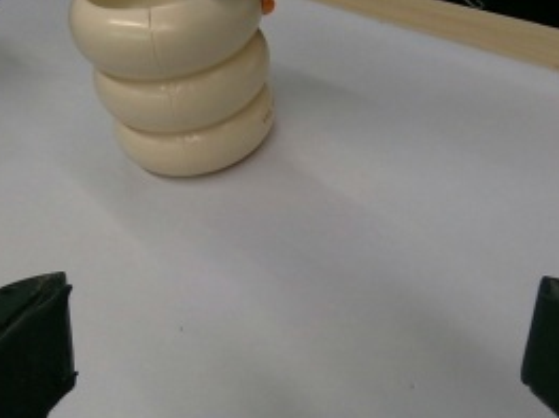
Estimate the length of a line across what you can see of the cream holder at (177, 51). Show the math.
Physical span ≈ 9.3 cm
Opposite edges: (96, 86), (266, 86)
Span in pixels = 266 − 96 = 170 px
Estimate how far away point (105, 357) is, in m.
0.213
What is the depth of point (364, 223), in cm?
24.1
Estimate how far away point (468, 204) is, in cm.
23.9
